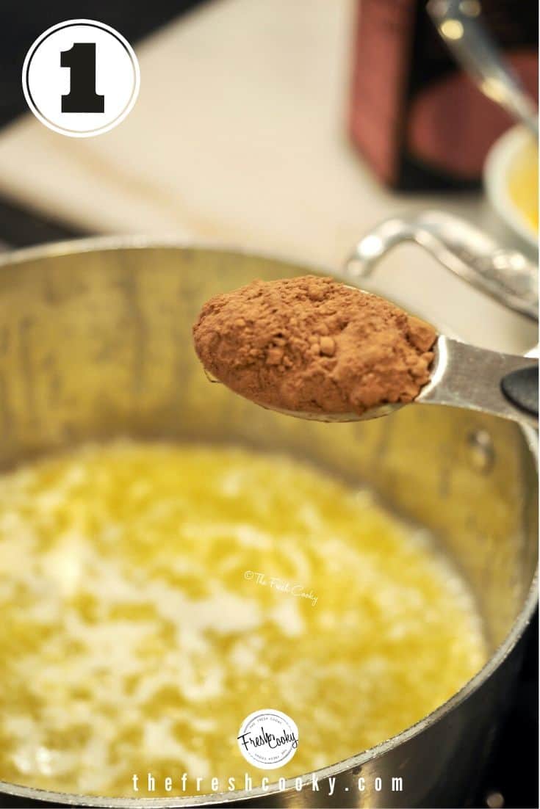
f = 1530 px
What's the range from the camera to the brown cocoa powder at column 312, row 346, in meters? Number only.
0.336

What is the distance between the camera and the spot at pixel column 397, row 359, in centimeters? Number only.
33.4

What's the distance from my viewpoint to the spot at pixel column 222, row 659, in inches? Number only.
18.2

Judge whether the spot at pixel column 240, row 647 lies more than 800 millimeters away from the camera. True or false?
false

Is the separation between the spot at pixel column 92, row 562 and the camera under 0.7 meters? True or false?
true

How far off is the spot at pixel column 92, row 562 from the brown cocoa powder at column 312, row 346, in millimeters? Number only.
192

